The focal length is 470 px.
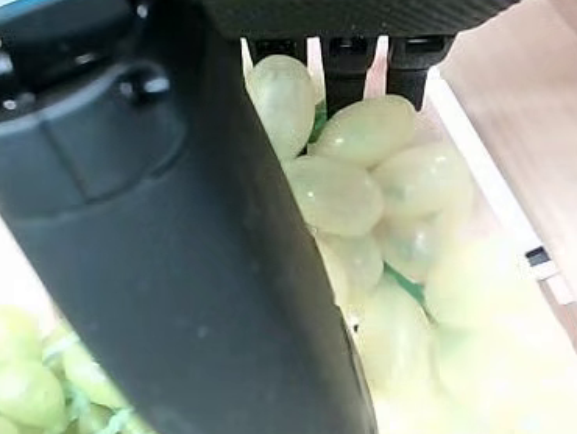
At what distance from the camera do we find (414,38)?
110 mm

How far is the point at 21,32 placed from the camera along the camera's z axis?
0.046m

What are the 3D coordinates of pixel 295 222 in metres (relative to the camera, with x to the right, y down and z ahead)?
(0.001, 0.001, 0.069)

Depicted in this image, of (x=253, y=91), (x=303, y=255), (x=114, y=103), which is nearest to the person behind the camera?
(x=114, y=103)

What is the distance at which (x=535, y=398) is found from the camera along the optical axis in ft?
0.399

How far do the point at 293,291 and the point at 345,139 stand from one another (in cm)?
6.8

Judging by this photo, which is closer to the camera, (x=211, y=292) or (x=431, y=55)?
(x=211, y=292)

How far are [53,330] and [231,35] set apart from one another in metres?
0.103

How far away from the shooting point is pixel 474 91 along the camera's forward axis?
0.625 ft

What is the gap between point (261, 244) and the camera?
61 mm

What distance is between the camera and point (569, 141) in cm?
17.5

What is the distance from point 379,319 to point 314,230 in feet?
0.108

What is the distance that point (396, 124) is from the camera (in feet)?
0.410

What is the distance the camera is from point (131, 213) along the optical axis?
0.166ft

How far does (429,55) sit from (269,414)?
89 mm

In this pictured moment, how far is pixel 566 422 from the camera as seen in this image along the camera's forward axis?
0.120 metres

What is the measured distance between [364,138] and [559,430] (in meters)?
0.087

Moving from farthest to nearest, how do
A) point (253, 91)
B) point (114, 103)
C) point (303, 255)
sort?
point (253, 91) > point (303, 255) > point (114, 103)

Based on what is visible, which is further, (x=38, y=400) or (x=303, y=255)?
(x=38, y=400)

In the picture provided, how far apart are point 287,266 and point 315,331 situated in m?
0.012

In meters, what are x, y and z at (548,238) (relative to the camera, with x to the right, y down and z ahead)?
(0.092, 0.007, 0.167)

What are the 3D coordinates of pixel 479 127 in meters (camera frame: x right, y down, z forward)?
(0.077, -0.036, 0.187)

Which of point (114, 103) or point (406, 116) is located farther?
point (406, 116)
